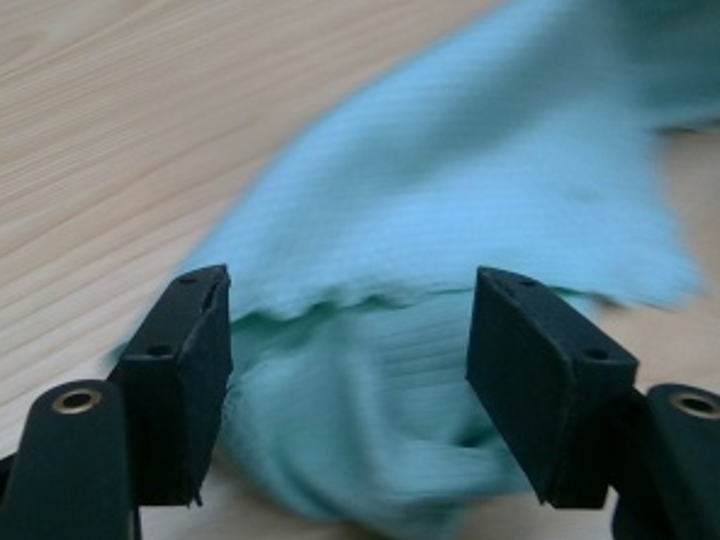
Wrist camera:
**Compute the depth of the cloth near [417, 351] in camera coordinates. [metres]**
0.109

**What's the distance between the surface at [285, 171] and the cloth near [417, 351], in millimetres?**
47

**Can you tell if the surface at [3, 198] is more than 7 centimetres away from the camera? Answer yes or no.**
Yes.

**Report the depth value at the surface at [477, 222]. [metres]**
0.134

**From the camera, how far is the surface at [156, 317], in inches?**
3.0

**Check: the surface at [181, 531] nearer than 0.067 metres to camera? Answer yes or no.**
No.

